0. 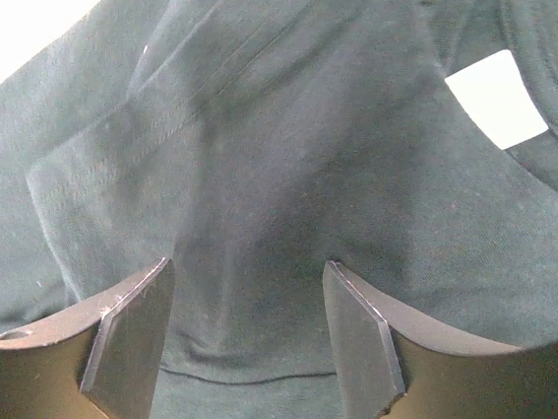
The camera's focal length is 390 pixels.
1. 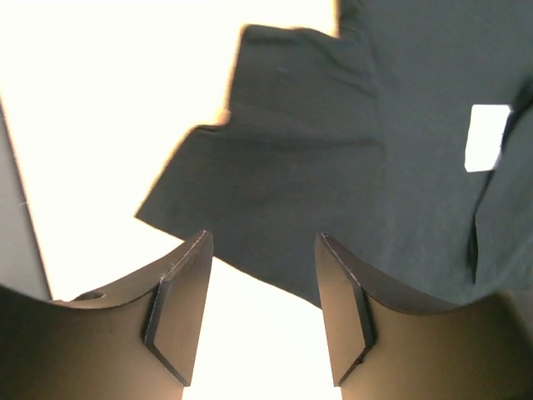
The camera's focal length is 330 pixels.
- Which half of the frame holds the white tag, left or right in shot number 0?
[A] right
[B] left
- A
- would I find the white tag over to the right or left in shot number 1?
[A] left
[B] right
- B
